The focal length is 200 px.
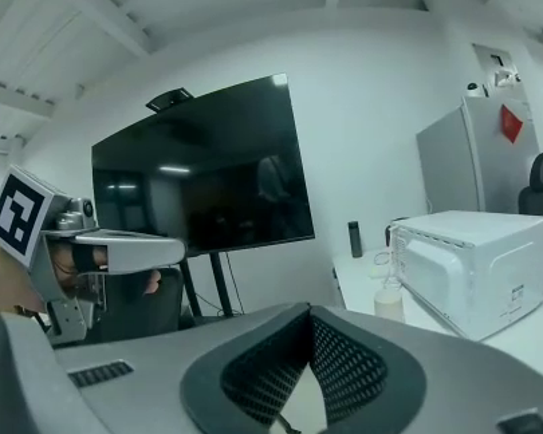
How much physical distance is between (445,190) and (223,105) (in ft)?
3.993

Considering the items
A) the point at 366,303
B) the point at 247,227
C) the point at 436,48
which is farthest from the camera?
the point at 436,48

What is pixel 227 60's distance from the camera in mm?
1301

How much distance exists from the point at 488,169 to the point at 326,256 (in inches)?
40.51

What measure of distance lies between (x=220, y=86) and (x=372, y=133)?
1127 mm

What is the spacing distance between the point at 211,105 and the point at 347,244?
1.101m

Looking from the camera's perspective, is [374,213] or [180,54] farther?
[180,54]

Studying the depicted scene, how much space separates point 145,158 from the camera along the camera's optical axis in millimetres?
924

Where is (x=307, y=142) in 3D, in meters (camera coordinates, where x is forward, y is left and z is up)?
(1.244, -0.224, 0.483)

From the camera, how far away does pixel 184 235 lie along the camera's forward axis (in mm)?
895

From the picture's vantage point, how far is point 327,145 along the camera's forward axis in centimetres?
121.7

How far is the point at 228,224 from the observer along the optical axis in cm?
83.4

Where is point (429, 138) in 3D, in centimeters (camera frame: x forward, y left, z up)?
(90.8, -91.1, 46.3)

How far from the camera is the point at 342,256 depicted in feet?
4.044

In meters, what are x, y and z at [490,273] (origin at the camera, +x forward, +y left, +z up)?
(0.257, -0.428, -0.125)

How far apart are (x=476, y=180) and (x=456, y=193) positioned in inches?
7.04

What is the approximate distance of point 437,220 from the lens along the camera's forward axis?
21.07 inches

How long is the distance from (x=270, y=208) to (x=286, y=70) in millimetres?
1085

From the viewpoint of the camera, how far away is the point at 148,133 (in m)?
0.910

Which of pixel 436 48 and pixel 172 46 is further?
pixel 172 46

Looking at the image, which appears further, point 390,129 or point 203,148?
point 390,129

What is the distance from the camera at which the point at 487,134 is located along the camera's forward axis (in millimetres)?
537

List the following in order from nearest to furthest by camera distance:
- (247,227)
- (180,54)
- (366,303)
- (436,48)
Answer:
(366,303) → (247,227) → (436,48) → (180,54)
